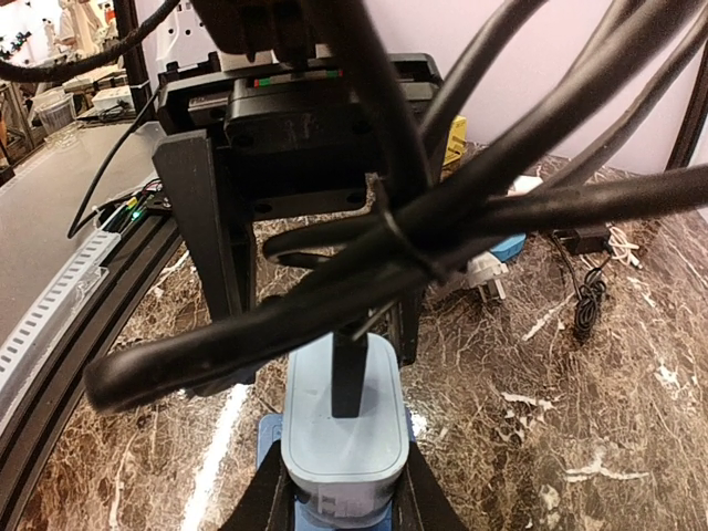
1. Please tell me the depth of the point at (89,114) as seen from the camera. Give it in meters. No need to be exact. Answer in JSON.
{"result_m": 0.75}
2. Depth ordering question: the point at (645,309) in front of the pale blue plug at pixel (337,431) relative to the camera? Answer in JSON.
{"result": false}
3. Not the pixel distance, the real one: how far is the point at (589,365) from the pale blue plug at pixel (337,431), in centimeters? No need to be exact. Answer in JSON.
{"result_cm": 25}
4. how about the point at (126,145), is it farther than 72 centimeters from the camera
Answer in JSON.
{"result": false}
